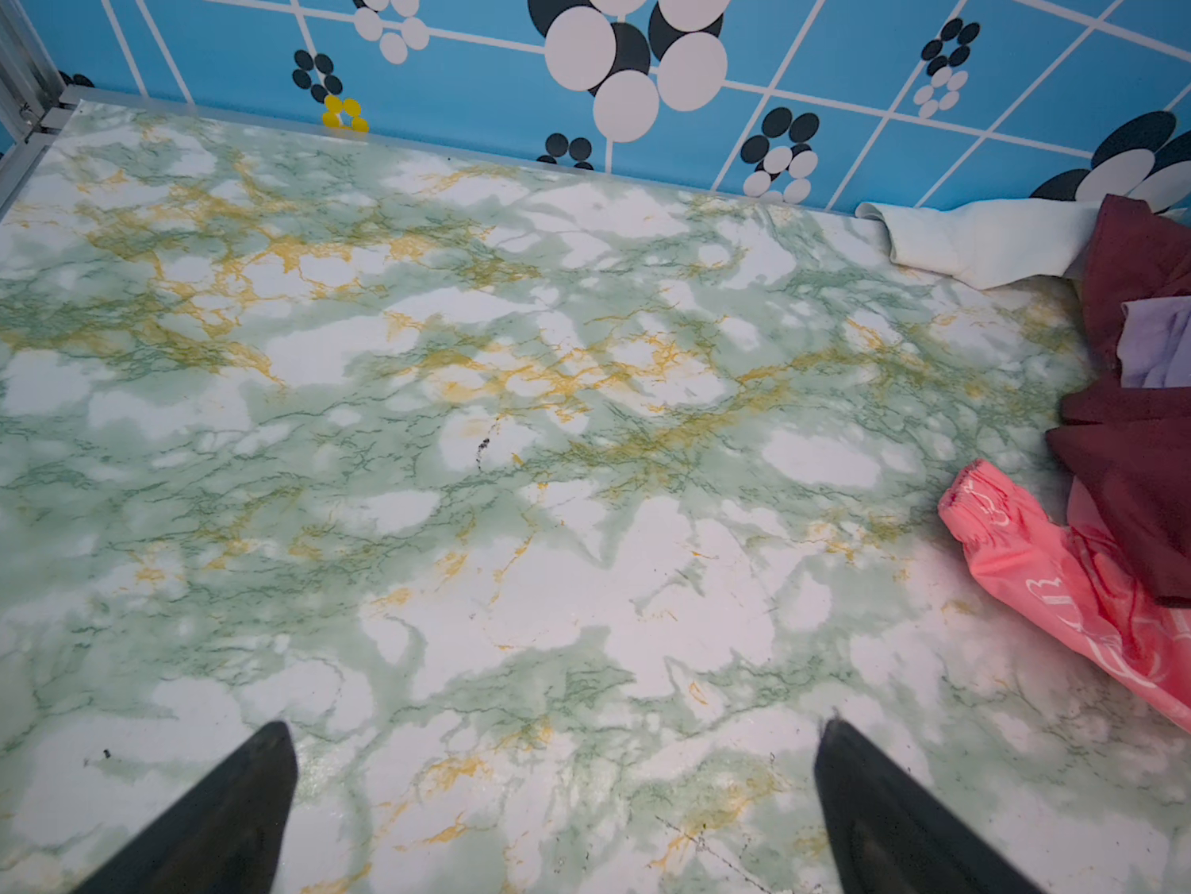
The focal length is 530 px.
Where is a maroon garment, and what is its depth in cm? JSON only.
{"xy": [1173, 454], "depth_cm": 32.6}
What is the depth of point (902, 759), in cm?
28.3
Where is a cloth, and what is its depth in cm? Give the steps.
Pixel: (988, 243)
Endpoints: (976, 202), (978, 288)
Size in pixels = sqrt((978 - 976)^2 + (288 - 202)^2) = 86 px
Physical size ≈ 8.2 cm
Depth = focal length * physical size / size in pixels = 530 * 8.2 / 86 = 50.5 cm
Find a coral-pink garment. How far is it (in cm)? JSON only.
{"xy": [1051, 570], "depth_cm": 31.4}
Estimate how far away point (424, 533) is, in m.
0.295
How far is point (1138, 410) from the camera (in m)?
0.371
